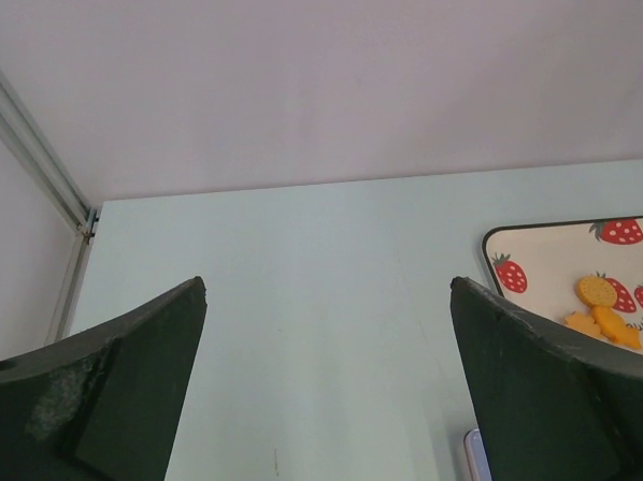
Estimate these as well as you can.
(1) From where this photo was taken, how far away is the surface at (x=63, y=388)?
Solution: 2.8 inches
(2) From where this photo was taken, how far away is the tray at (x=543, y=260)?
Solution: 22.5 inches
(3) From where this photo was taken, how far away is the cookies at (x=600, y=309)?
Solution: 20.1 inches
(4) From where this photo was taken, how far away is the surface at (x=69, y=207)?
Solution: 23.9 inches
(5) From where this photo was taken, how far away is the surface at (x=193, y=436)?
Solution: 17.4 inches
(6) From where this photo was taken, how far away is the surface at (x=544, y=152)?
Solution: 26.2 inches
